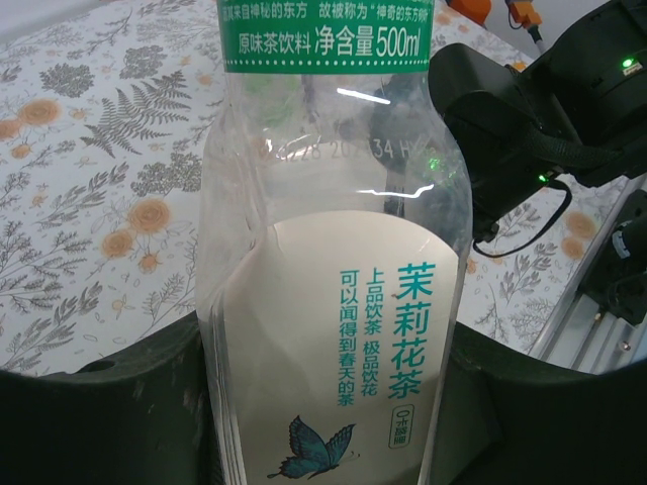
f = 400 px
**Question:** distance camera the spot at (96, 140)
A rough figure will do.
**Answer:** 45 centimetres or so.

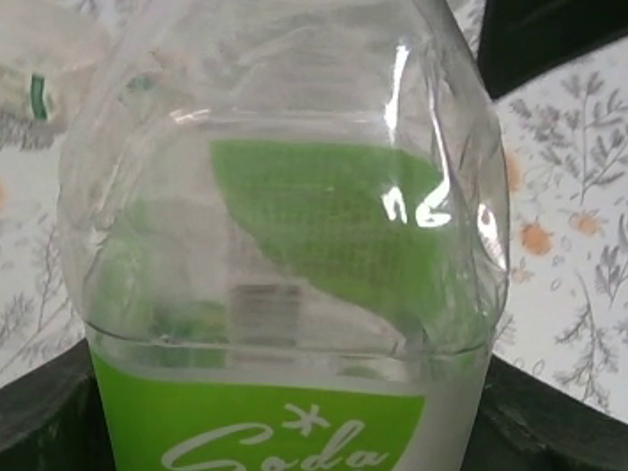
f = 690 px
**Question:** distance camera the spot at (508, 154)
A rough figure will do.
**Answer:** 47 centimetres or so.

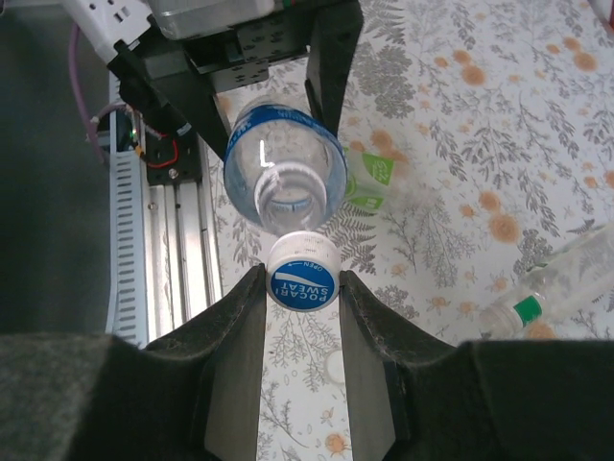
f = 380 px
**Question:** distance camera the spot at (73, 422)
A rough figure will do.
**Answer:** 3 centimetres or so.

